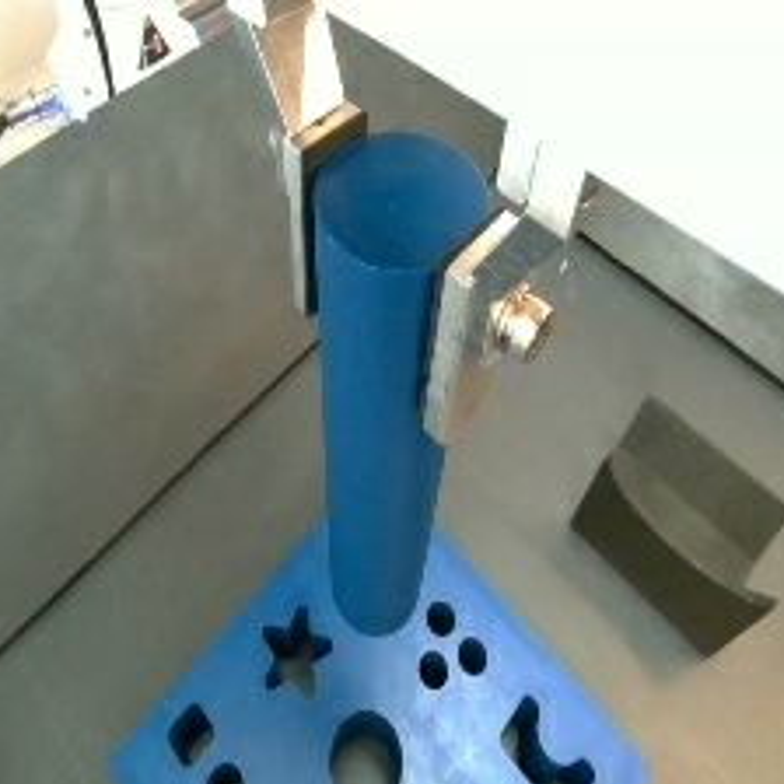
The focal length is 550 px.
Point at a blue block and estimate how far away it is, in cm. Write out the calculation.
Position in the image: (236, 715)
Opposite edges: (155, 710), (600, 710)
Apparent size = 600 - 155 = 445 px
Real size ≈ 26.7 cm
Distance from the camera = focal length × real size / apparent size = 550 × 26.7 / 445 = 33.0 cm
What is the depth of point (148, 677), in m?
0.39
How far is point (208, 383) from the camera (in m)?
0.46
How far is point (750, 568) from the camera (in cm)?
41.8
